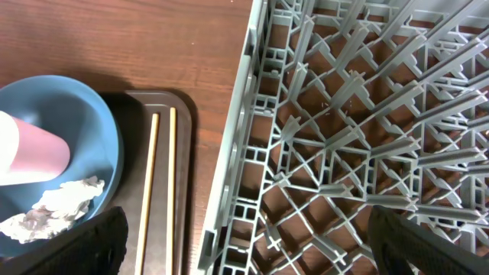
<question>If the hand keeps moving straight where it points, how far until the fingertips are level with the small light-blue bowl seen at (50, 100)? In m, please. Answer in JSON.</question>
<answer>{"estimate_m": 0.233}</answer>
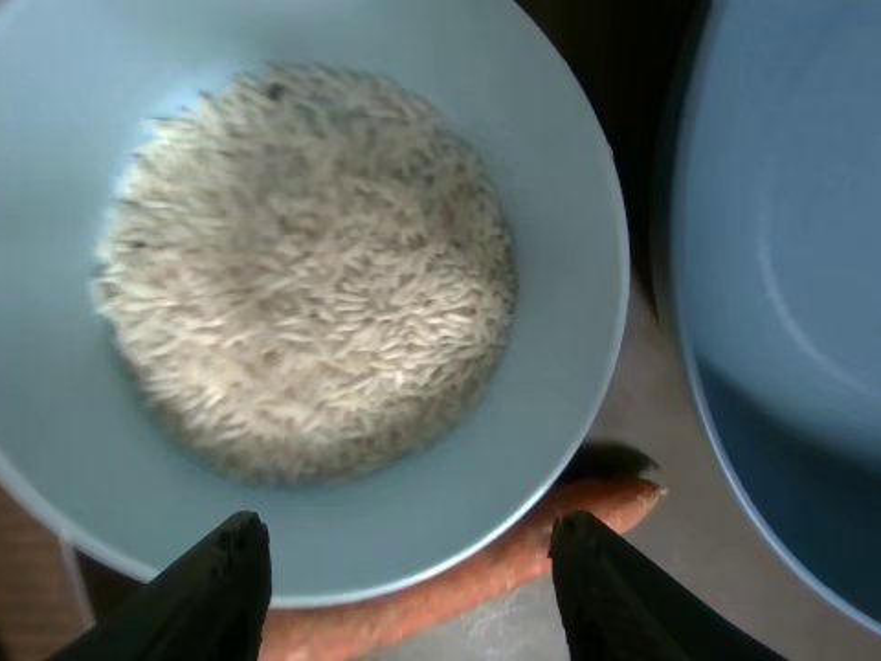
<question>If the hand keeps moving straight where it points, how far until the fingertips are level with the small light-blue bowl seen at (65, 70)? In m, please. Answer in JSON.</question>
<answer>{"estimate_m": 0.041}</answer>
